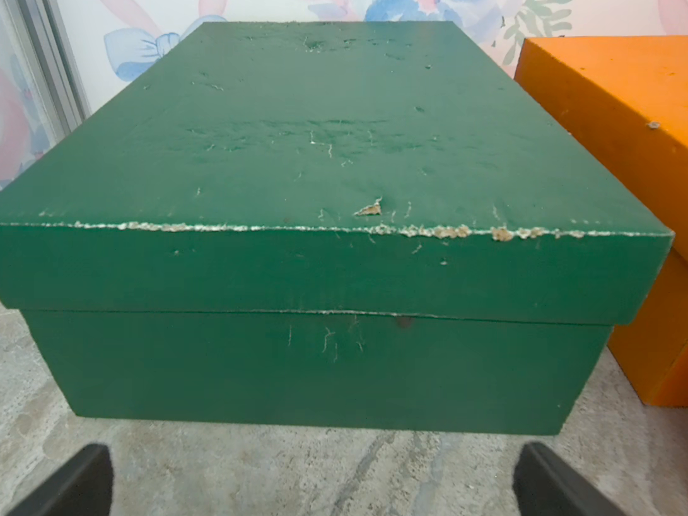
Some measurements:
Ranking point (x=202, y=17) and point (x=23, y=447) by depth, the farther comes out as point (x=202, y=17).
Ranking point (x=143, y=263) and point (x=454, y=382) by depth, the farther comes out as point (x=454, y=382).
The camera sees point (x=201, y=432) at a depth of 9 in.
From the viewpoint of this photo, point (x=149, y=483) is 8 in away.
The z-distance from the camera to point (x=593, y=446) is 9 in.
